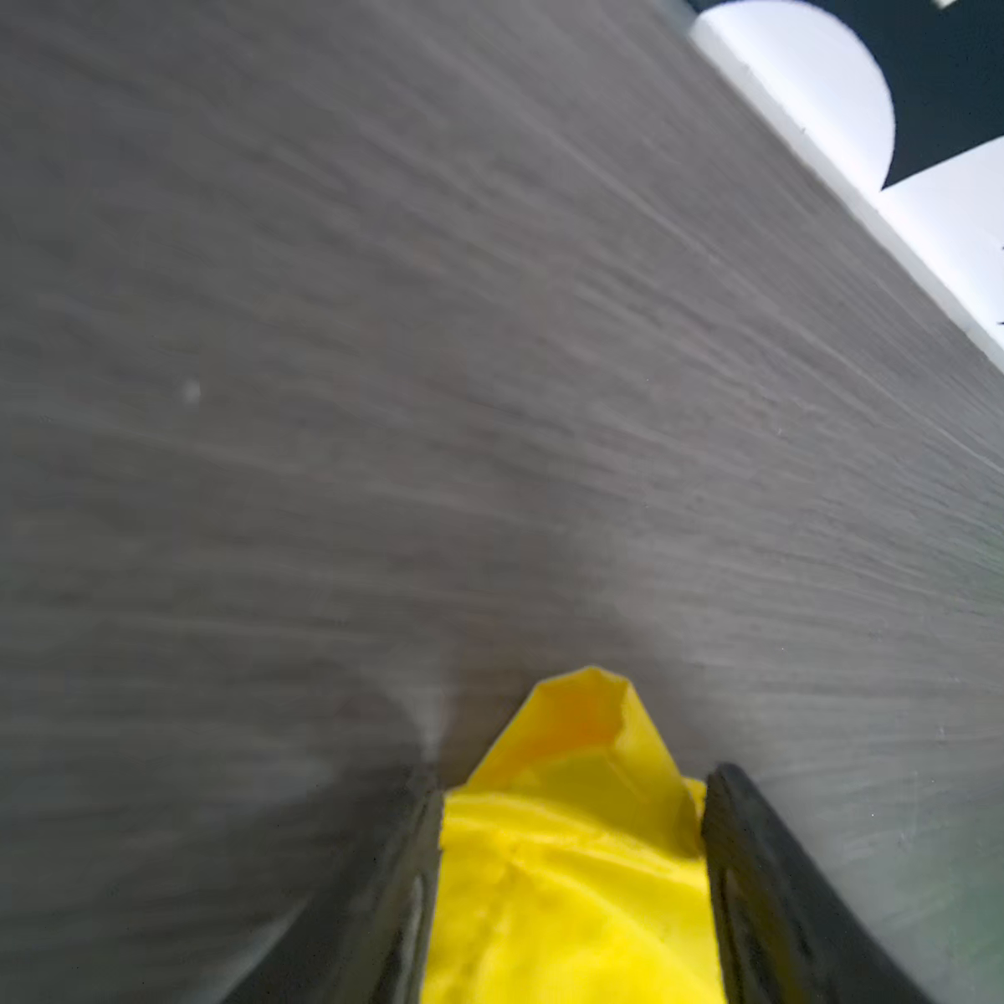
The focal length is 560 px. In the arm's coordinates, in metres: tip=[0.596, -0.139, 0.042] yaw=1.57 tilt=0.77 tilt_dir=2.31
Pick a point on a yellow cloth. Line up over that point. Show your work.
Yellow cloth: pixel (572, 890)
Going straight down, the gripper lands at: (545, 793)
Error right in the image: about 0.006 m
Error up in the image: about -0.018 m
Image right, in the arm's axes = (cos(yaw), sin(yaw)) = (cos(1.57), sin(1.57)) = (0.001, 1.000)
Image up, in the arm's axes = (-sin(yaw), cos(yaw)) = (-1.000, 0.001)
Move = error right * image right + error up * image up = 0.006 * (0.001, 1.000) + (-0.018) * (-1.000, 0.001) = (0.018, 0.006) m
Target = tip + move = (0.596, -0.139) + (0.018, 0.006) = (0.614, -0.133) m
Distance to move = sqrt(0.018^2 + 0.006^2) = 0.019 m
Already lined up (within 0.02 m)? 0.019 < 0.02, so yes
